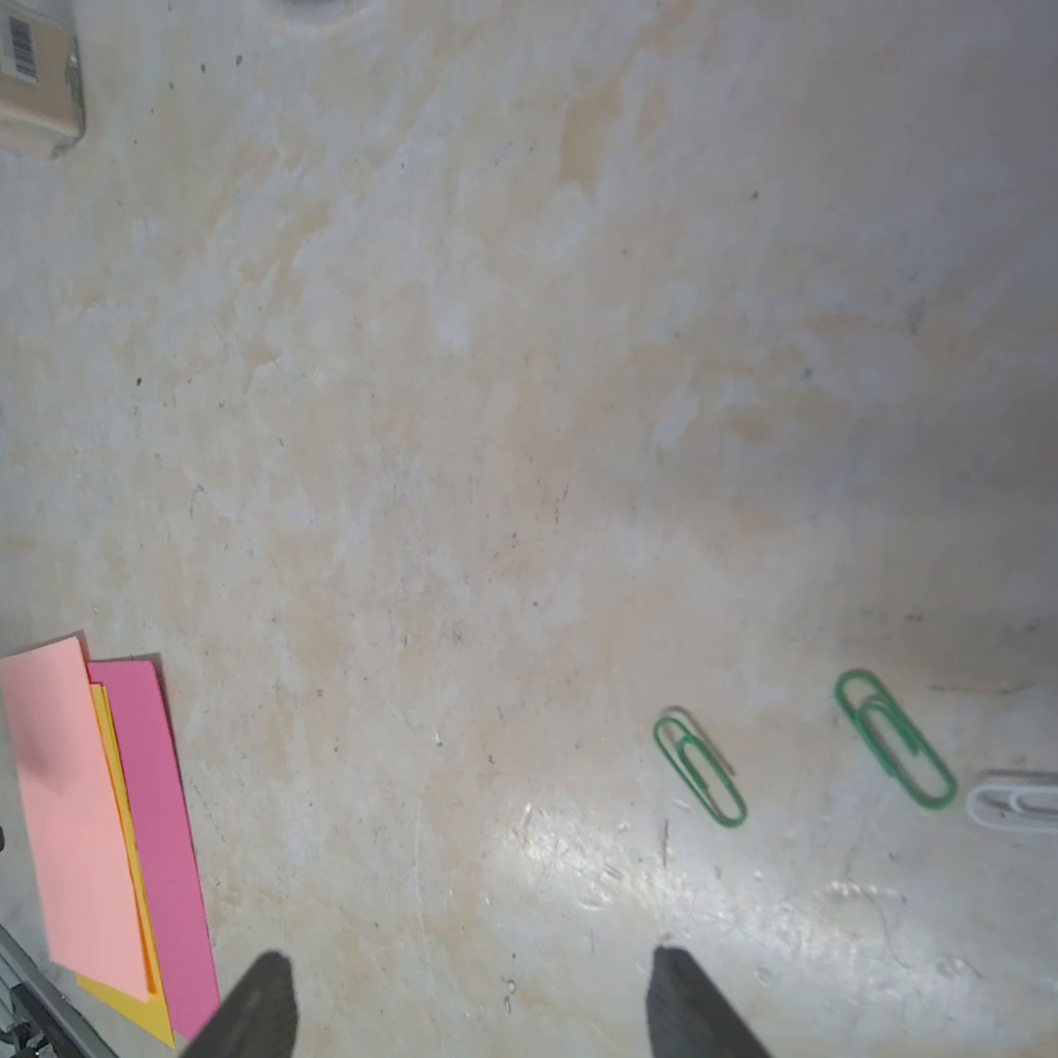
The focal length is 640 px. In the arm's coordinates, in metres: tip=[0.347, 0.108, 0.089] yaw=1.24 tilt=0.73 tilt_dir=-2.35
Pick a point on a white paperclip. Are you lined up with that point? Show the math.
White paperclip: pixel (1006, 805)
Where the gripper would land if it went straight down: (678, 785)
Gap right in the picture ≈ 0.060 m
Gap up in the picture ≈ 0.013 m, after correcting for the viewing angle (in raw pixels, the point is below the landing spot)
Picture right, in the arm's axes = (cos(yaw), sin(yaw)) = (cos(1.24), sin(1.24)) = (0.325, 0.946)
Picture up, in the arm's axes = (-sin(yaw), cos(yaw)) = (-0.946, 0.325)
Move = gap right × picture right + gap up × picture up = 0.060 × (0.325, 0.946) + 0.013 × (-0.946, 0.325) = (0.007, 0.061) m
Target = tip + move = (0.347, 0.108) + (0.007, 0.061) = (0.354, 0.169) m
Distance to move = √(0.007² + 0.061²) = 0.061 m
Lined up (within 0.02 m)? 0.061 ≥ 0.02, so no
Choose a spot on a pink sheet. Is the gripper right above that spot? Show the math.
Pink sheet: pixel (61, 761)
Where the gripper would land if it went straight down: (678, 785)
Gap right in the picture ≈ -0.408 m
Gap up in the picture ≈ -0.101 m, after correcting for the viewing angle (in raw pixels, the point is above the landing spot)
Picture right, in the arm's axes = (cos(yaw), sin(yaw)) = (cos(1.24), sin(1.24)) = (0.325, 0.946)
Picture up, in the arm's axes = (-sin(yaw), cos(yaw)) = (-0.946, 0.325)
Move = gap right × picture right + gap up × picture up = -0.408 × (0.325, 0.946) + (-0.101) × (-0.946, 0.325) = (-0.037, -0.419) m
Target = tip + move = (0.347, 0.108) + (-0.037, -0.419) = (0.310, -0.311) m
Distance to move = √((-0.037)² + (-0.419)²) = 0.421 m
Lined up (within 0.02 m)? 0.421 ≥ 0.02, so no
